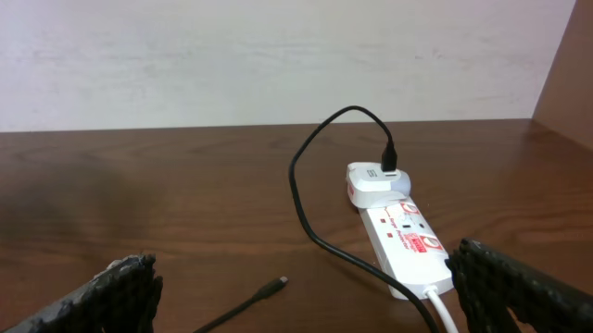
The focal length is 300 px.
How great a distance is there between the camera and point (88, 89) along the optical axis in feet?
1.845

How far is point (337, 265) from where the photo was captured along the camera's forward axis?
1.004 ft

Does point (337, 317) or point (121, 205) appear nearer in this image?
point (337, 317)

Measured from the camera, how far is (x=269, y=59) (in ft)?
1.797

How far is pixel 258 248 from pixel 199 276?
6.5 cm

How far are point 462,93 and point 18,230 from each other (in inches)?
29.31

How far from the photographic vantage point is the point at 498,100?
61.2cm

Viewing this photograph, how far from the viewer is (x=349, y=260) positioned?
0.934 feet

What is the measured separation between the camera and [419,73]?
576mm

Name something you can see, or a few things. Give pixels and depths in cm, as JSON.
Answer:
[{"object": "white socket", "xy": [407, 242], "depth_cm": 29.5}, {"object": "white adapter", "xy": [376, 183], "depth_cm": 34.6}]

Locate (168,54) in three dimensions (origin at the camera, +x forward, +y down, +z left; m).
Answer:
(0.535, -0.199, 0.225)

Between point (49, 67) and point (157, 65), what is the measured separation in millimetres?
195

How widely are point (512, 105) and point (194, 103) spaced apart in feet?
2.137

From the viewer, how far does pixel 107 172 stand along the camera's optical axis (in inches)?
18.10

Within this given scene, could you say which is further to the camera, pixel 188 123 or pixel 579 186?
pixel 188 123

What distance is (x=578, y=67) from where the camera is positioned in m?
0.527

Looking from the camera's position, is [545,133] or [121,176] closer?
[121,176]

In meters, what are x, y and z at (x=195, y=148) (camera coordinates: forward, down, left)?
(0.524, -0.029, 0.172)
